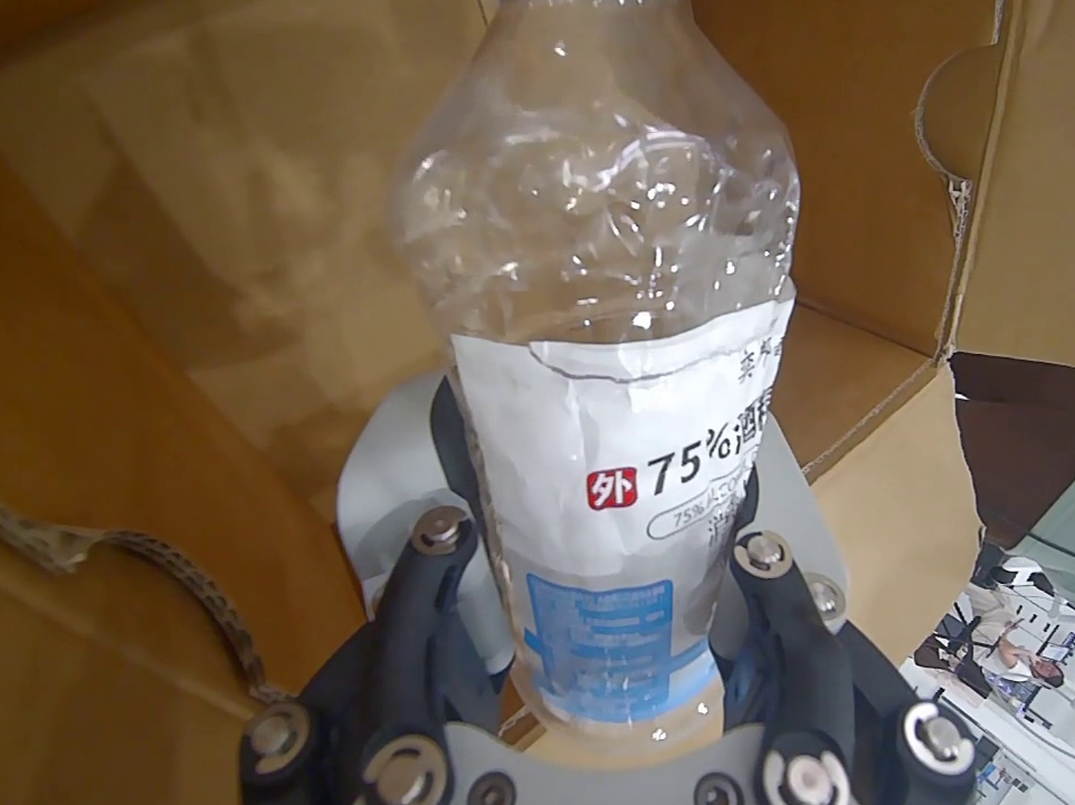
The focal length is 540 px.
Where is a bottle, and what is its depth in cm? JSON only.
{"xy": [598, 198], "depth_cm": 6.5}
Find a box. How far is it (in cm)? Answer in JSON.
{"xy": [180, 50], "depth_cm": 16.7}
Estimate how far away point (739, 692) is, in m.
0.09
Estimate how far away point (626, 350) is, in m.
0.07
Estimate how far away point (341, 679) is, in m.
0.07
